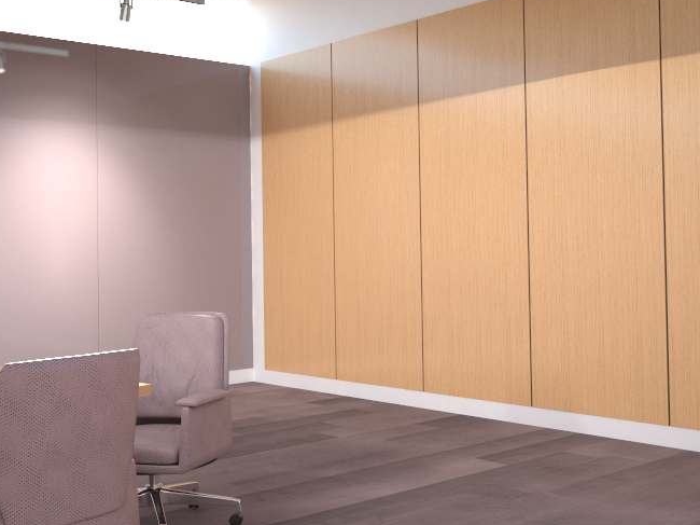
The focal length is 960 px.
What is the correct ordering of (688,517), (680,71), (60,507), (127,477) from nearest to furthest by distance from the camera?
(60,507) < (127,477) < (688,517) < (680,71)

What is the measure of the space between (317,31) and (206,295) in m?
2.62

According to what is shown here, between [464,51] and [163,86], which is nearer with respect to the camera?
[464,51]

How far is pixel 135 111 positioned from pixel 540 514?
5.52 m

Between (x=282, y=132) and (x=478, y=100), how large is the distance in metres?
2.46

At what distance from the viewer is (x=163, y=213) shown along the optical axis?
8674 mm

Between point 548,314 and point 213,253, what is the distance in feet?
12.0

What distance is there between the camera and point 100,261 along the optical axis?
27.2ft

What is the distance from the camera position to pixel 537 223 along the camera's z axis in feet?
21.4

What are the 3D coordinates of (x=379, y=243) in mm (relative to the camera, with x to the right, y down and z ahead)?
(245, -160, 7815)

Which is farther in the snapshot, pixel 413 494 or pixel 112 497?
pixel 413 494

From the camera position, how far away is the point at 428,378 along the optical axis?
24.3 ft

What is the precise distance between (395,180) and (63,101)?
2874mm

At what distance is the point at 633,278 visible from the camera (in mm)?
5942

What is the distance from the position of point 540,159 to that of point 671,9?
4.39 feet

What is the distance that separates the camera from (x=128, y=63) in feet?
27.7

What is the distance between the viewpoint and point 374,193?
7856 millimetres

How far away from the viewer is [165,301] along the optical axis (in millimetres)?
8690

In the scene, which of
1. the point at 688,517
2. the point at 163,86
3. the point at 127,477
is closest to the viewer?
the point at 127,477

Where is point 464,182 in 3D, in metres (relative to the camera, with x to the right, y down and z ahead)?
(0.86, -0.59, 7.06)

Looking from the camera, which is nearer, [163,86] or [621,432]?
[621,432]

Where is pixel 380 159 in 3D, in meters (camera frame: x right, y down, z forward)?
(0.25, -0.85, 7.79)

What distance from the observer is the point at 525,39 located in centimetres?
658
